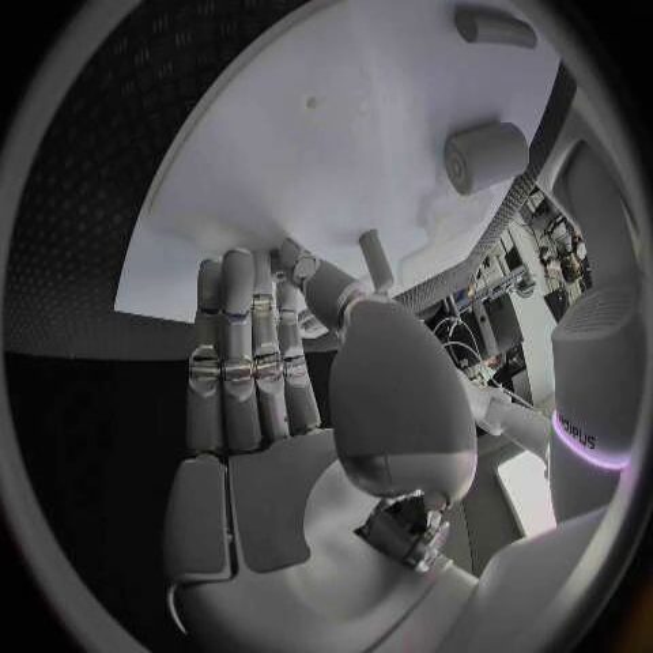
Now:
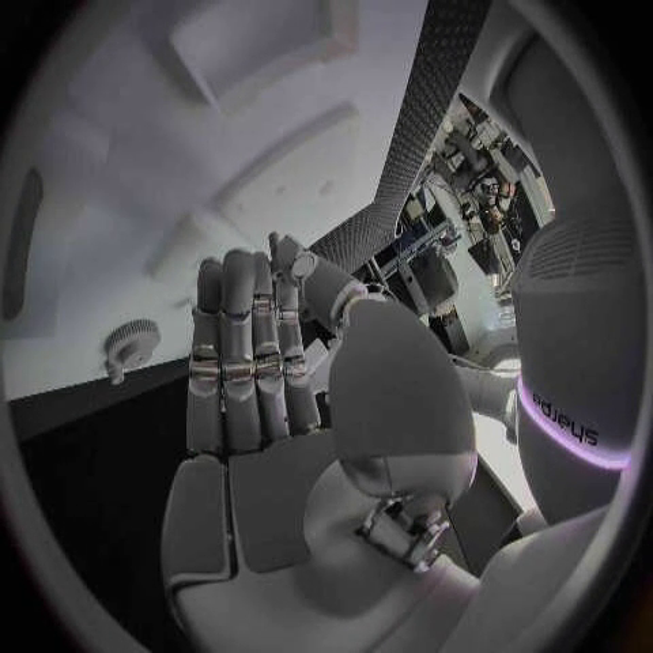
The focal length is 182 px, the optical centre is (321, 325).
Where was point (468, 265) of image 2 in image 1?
[542, 314]
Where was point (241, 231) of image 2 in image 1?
[400, 273]
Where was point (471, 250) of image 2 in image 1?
[547, 298]
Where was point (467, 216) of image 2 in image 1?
[544, 261]
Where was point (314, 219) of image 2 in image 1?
[432, 270]
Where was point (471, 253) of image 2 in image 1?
[547, 301]
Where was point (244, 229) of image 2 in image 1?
[402, 272]
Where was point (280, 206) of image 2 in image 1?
[422, 263]
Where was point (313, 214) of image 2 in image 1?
[433, 267]
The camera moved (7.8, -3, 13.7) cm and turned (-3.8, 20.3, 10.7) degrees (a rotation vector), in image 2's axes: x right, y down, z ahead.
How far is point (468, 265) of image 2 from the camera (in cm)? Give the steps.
In image 1: (542, 314)
Lens distortion: too large to triangulate
Estimated depth: about 245.0 cm
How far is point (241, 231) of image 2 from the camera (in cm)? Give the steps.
In image 1: (400, 273)
Lens distortion: too large to triangulate
Estimated depth: about 14.0 cm
